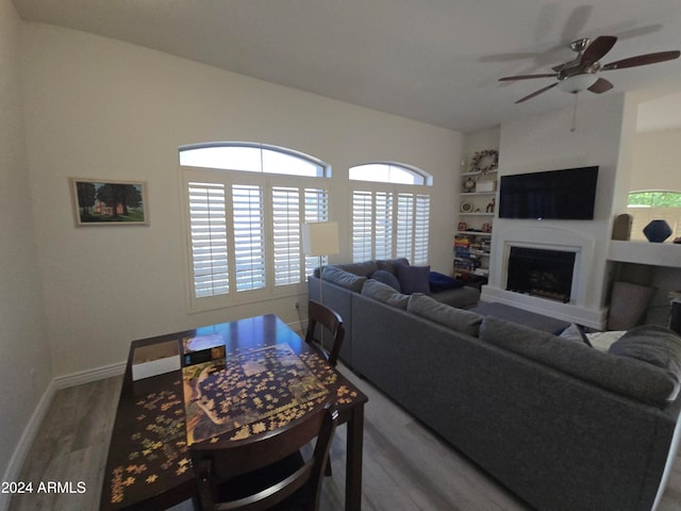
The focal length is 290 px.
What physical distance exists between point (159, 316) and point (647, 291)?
586 cm

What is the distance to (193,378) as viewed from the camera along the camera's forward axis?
1.41 m

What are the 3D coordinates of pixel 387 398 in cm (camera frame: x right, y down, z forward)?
(40, 121, 243)

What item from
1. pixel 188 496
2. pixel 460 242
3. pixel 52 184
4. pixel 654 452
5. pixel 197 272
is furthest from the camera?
pixel 460 242

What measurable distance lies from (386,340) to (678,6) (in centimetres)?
325

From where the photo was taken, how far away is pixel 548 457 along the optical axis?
55.1 inches

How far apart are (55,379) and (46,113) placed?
2.22m

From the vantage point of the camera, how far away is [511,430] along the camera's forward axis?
1.54m

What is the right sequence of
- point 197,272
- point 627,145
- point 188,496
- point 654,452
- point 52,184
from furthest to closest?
point 627,145 → point 197,272 → point 52,184 → point 654,452 → point 188,496

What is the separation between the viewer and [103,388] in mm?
2562

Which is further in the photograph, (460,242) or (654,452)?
(460,242)

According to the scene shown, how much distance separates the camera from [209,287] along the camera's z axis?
3129 mm

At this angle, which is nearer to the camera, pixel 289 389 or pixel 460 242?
pixel 289 389

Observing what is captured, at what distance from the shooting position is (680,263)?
3352 millimetres

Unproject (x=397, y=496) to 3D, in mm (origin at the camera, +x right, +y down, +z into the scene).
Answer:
(317, 1342, 1604)

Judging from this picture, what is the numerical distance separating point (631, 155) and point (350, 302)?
4469 mm

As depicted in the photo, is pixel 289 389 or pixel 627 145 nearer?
pixel 289 389

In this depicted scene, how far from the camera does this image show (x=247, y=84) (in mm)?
3156

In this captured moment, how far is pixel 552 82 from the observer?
326cm

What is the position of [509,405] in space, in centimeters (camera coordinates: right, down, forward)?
(90, 80, 153)

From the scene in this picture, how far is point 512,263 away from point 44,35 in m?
6.06

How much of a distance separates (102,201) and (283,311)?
6.99ft

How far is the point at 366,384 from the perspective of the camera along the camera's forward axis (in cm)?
261
